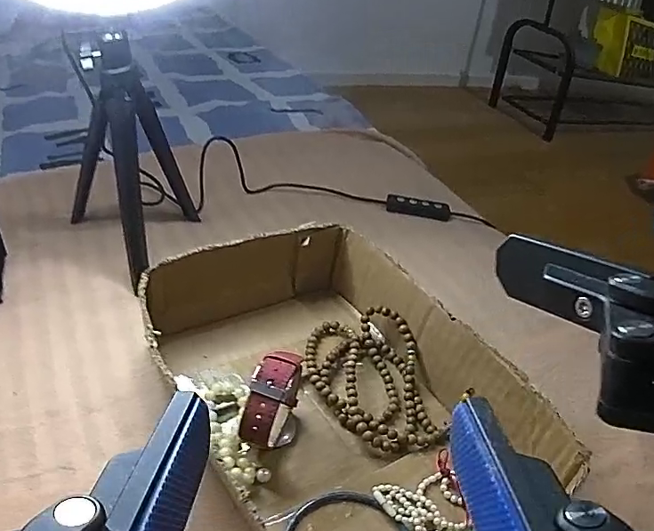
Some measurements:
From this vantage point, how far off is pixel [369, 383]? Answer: about 36 cm
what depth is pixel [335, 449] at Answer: about 32 cm
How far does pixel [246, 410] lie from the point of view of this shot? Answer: about 28 cm
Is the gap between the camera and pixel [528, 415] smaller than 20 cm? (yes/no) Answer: no
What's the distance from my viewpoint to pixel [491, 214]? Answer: about 131 cm
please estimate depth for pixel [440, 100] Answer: about 198 cm
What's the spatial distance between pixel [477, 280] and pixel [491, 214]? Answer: about 87 cm
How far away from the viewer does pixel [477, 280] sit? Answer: about 49 cm
